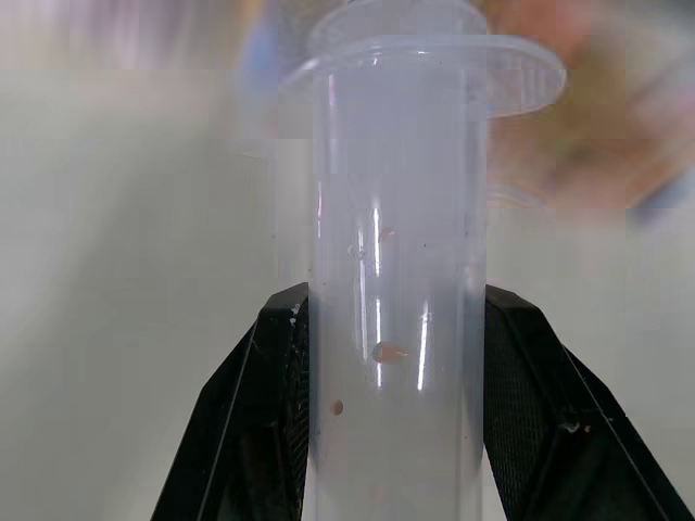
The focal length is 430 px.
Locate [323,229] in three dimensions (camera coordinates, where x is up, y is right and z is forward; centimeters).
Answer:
(0.7, -0.5, 9.0)

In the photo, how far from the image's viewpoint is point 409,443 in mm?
81

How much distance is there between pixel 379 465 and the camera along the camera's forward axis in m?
0.081

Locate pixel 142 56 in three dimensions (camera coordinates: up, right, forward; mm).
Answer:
(124, -123, 257)

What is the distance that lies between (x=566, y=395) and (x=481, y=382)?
23 mm

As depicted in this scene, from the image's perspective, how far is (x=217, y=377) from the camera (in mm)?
70

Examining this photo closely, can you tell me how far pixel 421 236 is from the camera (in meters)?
0.081

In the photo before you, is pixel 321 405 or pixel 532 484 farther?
pixel 321 405

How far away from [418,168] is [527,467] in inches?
2.16

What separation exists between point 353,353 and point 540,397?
0.112ft

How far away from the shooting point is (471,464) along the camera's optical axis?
84 mm

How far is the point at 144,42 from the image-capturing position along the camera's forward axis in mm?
246

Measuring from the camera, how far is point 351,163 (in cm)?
8.7

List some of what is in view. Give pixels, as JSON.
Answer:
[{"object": "clear plastic syringe", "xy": [396, 271]}]

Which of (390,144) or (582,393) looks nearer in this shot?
(582,393)

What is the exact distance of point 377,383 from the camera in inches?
3.20
